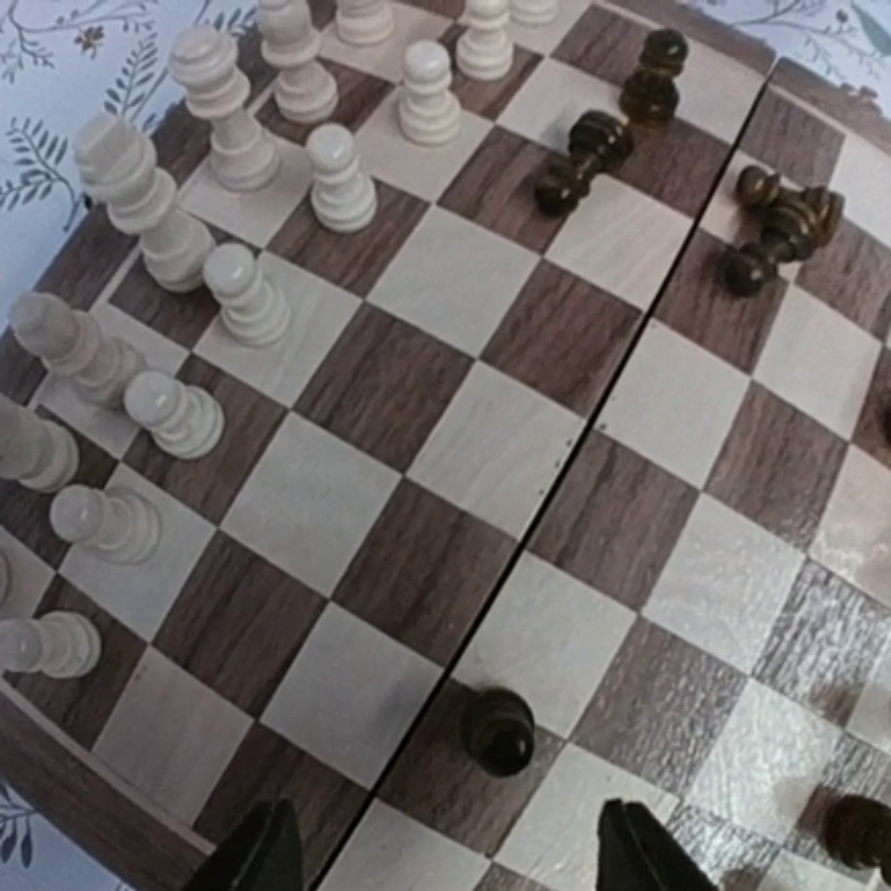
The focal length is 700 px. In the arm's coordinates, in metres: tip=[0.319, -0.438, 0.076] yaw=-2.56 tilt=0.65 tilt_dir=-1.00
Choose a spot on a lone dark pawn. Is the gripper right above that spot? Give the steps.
Lone dark pawn: pixel (498, 728)
Spot straight below the gripper: (449, 774)
Error right in the picture ~ 0.009 m
Error up in the picture ~ 0.012 m
Picture right, in the arm's axes = (cos(yaw), sin(yaw)) = (cos(-2.56), sin(-2.56)) = (-0.836, -0.549)
Picture up, in the arm's axes = (-sin(yaw), cos(yaw)) = (0.549, -0.836)
Move = error right * picture right + error up * picture up = 0.009 * (-0.836, -0.549) + 0.012 * (0.549, -0.836) = (-0.001, -0.015) m
Target = tip + move = (0.319, -0.438) + (-0.001, -0.015) = (0.318, -0.453) m
Distance to move = sqrt((-0.001)**2 + (-0.015)**2) = 0.015 m
Lined up (within 0.02 m)? 0.015 < 0.02, so yes
